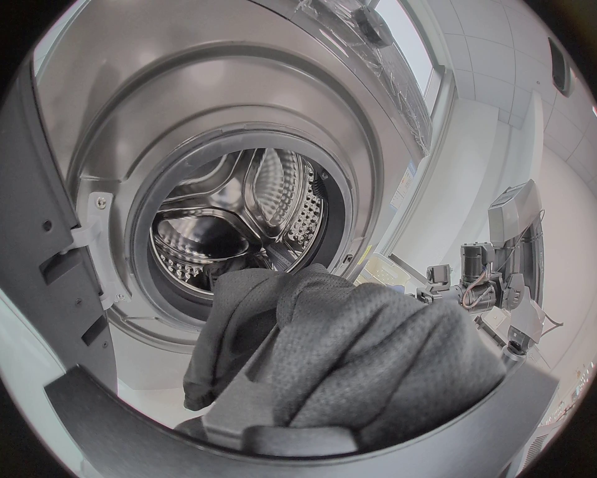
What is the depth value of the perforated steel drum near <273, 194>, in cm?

Roughly 50.5 centimeters.

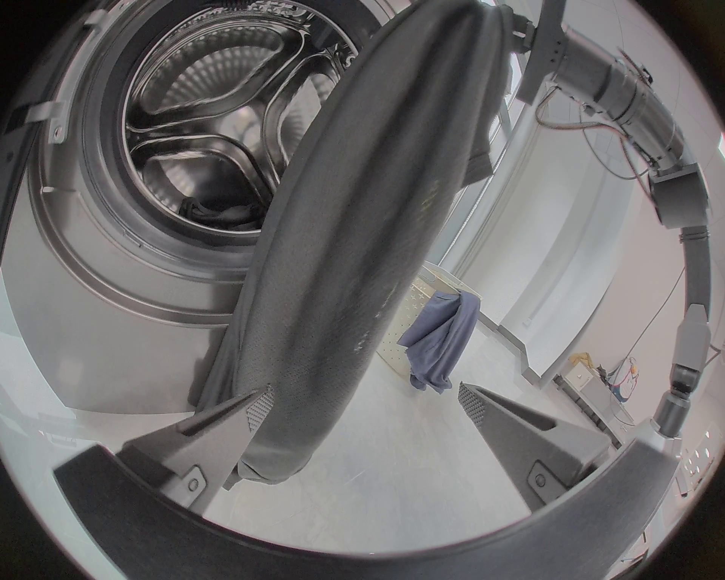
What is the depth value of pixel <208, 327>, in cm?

Roughly 19.2 centimeters.

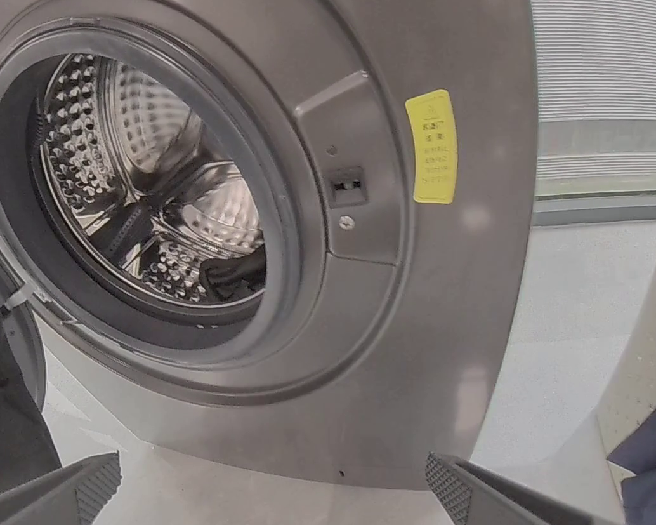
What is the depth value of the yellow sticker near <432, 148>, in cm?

Roughly 15.5 centimeters.

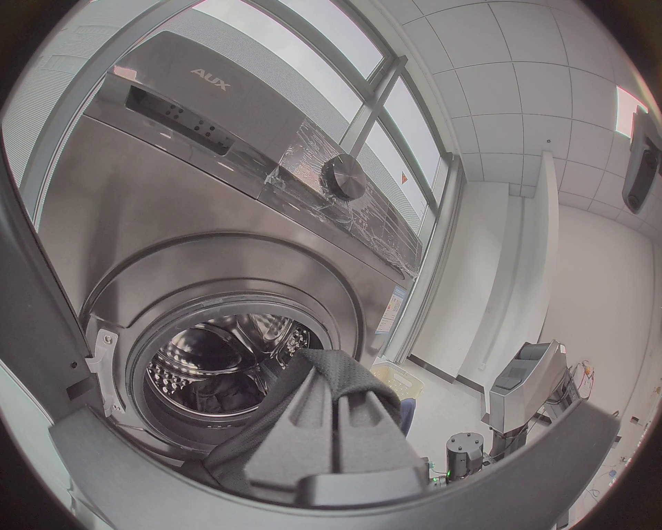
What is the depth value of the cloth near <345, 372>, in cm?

Roughly 7.4 centimeters.

